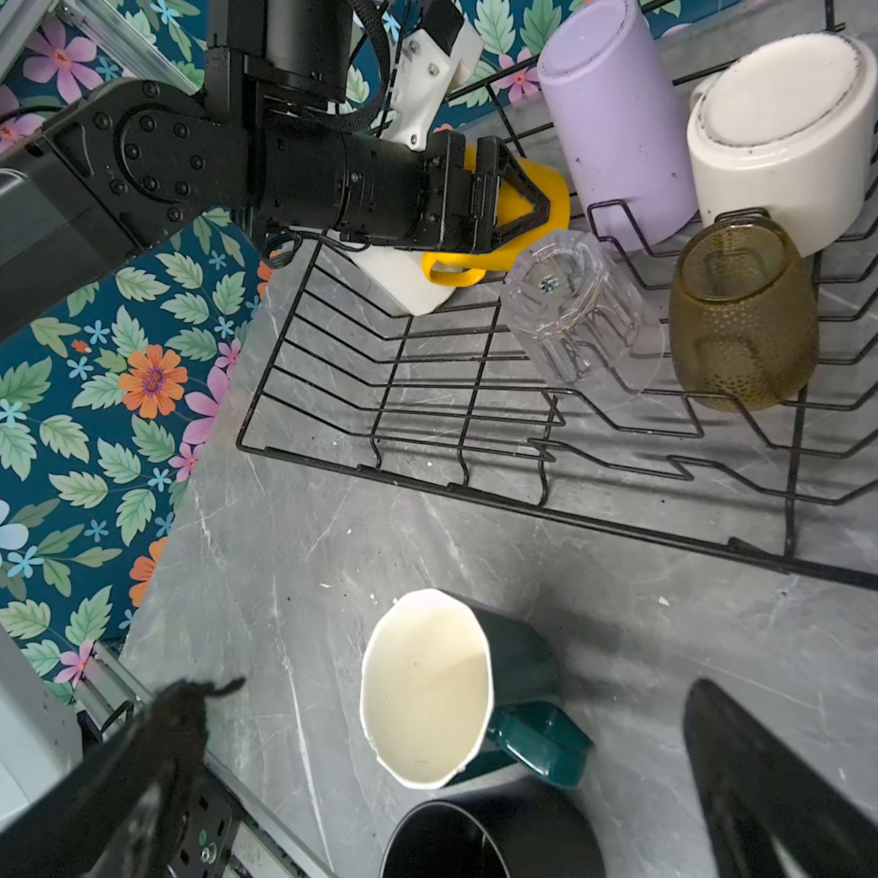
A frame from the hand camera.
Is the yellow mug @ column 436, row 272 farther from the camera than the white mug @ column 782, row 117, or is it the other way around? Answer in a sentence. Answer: Of the yellow mug @ column 436, row 272 and the white mug @ column 782, row 117, the camera is farther from the yellow mug.
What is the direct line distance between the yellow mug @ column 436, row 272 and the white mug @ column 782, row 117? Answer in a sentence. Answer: Measured in 3D, the distance from the yellow mug @ column 436, row 272 to the white mug @ column 782, row 117 is 24.5 centimeters.
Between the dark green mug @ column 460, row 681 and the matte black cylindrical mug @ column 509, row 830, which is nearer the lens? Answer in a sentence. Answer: Of the matte black cylindrical mug @ column 509, row 830 and the dark green mug @ column 460, row 681, the camera is closer to the matte black cylindrical mug.
